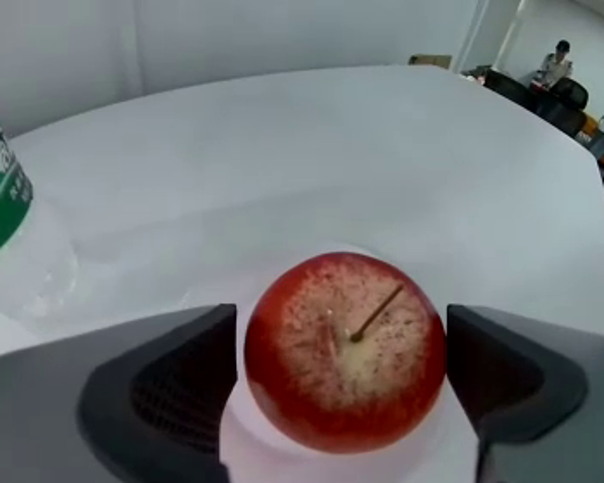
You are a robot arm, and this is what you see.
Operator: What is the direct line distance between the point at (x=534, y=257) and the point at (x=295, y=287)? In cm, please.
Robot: Close to 25.1 centimetres.
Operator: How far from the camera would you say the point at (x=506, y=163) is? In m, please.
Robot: Depth: 0.306 metres.
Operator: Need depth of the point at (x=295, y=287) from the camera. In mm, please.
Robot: 101 millimetres, roughly.
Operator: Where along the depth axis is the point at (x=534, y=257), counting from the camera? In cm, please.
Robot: Roughly 20.1 centimetres.
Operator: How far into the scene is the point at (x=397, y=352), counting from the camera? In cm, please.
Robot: Estimated at 8.4 centimetres.
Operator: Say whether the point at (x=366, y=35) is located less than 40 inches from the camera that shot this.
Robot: Yes.
